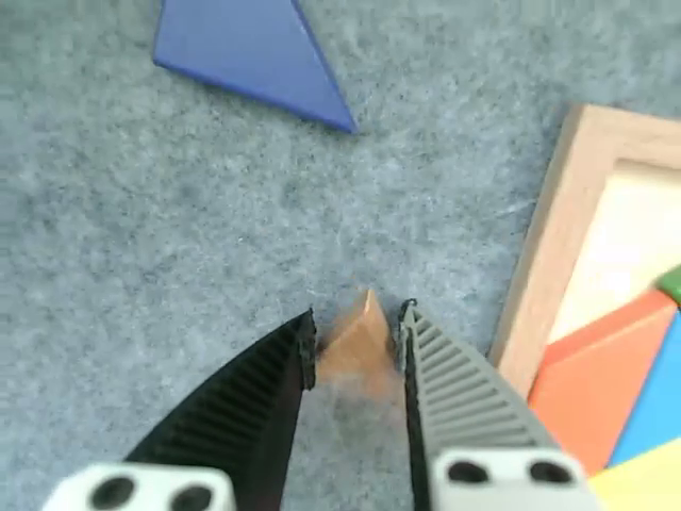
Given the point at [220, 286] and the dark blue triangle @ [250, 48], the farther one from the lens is the point at [220, 286].
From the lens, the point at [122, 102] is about 115 mm away.
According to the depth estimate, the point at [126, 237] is 126 mm from the camera.
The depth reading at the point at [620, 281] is 119 mm.
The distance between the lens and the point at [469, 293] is 125 mm.
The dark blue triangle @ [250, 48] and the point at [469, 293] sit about 79 mm from each other.
